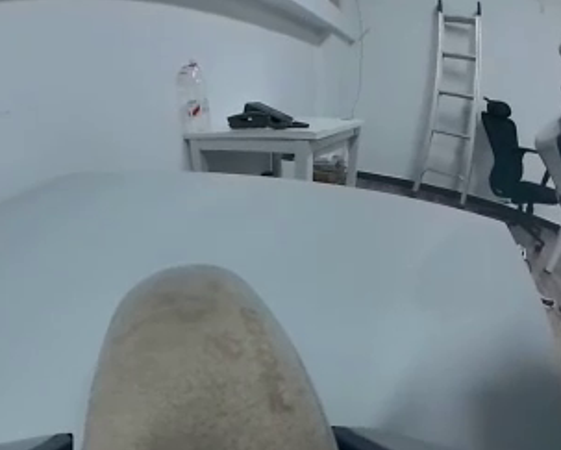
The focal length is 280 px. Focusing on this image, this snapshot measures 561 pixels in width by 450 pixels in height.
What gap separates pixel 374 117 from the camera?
2.695 meters

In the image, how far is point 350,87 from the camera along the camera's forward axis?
2.629 metres

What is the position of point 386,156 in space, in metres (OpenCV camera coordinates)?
(1.000, -0.668, 2.754)

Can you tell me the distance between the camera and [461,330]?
6.70 inches

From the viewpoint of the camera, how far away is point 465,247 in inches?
11.03

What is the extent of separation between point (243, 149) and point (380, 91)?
209.9cm

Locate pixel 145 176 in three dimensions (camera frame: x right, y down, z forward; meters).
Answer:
(-0.270, -0.110, 0.545)

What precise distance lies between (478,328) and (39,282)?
14.51 inches

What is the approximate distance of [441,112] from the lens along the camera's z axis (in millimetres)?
2437

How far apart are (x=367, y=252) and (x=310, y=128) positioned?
0.866 meters

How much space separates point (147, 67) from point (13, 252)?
91.2cm

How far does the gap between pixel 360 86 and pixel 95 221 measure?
284.6cm

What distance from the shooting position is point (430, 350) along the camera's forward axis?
0.505ft

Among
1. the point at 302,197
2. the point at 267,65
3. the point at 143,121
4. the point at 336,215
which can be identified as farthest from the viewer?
the point at 267,65

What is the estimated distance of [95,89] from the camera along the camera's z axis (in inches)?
30.43

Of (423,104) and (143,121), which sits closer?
(143,121)

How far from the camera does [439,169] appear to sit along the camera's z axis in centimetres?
255.9

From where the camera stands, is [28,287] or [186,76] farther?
[186,76]

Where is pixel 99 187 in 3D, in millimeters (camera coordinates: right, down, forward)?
(-359, -94, 507)

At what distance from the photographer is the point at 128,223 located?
323 millimetres

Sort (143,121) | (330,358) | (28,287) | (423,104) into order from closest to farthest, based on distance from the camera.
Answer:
(330,358) < (28,287) < (143,121) < (423,104)

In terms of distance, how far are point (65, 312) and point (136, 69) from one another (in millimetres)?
1013

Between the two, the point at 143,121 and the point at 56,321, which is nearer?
the point at 56,321
